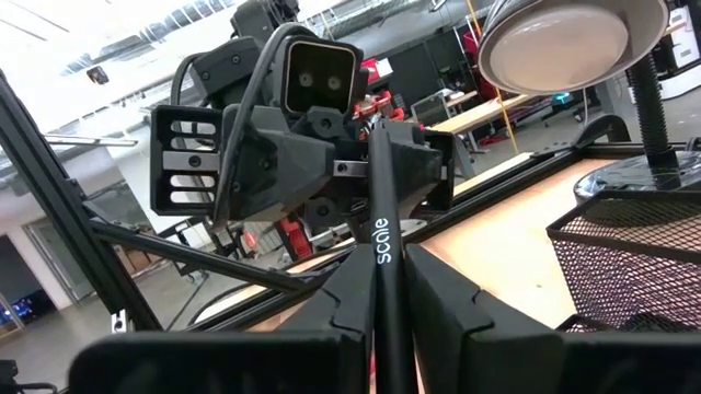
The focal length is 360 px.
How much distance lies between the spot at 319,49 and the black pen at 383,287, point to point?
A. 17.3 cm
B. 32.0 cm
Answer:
A. 17.3 cm
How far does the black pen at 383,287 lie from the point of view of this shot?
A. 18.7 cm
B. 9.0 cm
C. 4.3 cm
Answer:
B. 9.0 cm
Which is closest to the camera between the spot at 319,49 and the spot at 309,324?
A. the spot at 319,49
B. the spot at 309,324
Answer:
B. the spot at 309,324
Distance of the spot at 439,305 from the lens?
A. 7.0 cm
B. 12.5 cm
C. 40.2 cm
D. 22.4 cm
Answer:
A. 7.0 cm
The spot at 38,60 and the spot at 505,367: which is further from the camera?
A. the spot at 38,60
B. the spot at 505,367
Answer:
A. the spot at 38,60
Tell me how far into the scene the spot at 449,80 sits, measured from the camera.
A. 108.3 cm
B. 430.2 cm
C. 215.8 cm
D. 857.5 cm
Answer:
B. 430.2 cm
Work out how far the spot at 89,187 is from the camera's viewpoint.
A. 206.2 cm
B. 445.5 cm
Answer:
B. 445.5 cm
